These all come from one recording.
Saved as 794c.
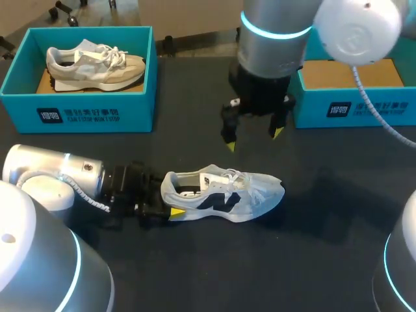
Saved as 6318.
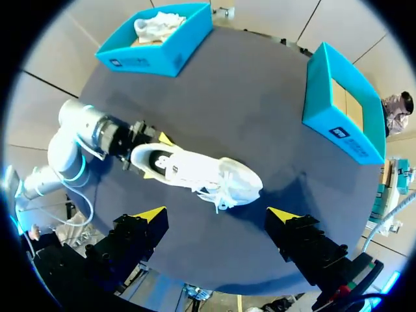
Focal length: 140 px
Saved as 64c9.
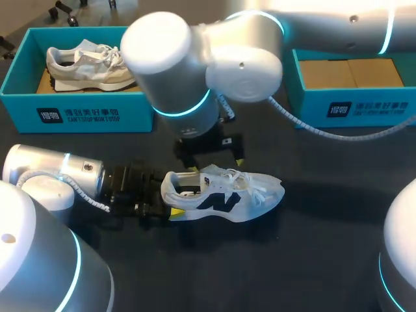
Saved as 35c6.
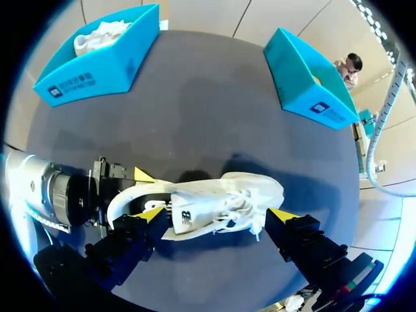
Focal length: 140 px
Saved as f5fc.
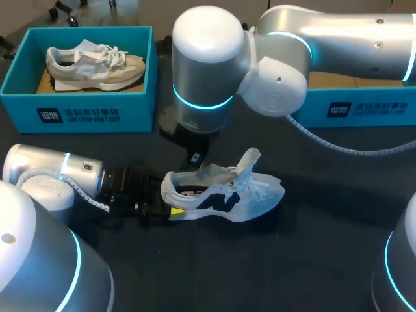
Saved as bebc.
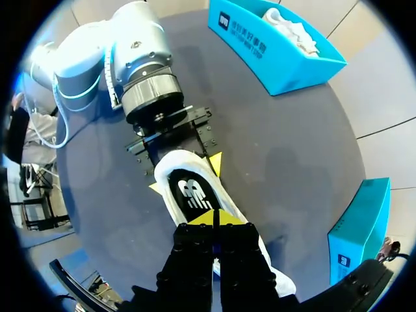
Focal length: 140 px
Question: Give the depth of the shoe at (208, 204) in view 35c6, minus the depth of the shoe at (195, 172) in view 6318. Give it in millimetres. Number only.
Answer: -94

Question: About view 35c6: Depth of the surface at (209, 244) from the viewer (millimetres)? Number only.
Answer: 234

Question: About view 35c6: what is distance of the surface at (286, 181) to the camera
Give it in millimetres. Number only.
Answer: 304

